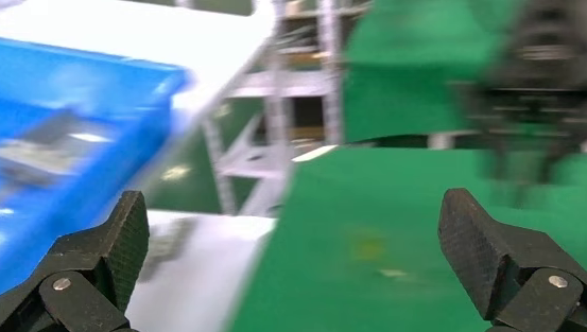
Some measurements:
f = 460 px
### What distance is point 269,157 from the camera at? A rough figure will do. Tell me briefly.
About 1.67 m from the camera.

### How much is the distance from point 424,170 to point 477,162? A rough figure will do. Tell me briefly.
Best guess: 0.09 m.

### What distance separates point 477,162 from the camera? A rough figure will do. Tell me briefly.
Depth: 0.80 m.

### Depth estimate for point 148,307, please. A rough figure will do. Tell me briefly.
Approximately 0.72 m.

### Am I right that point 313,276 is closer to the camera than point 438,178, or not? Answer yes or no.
yes

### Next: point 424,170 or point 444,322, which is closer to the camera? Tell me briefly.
The closer one is point 444,322.

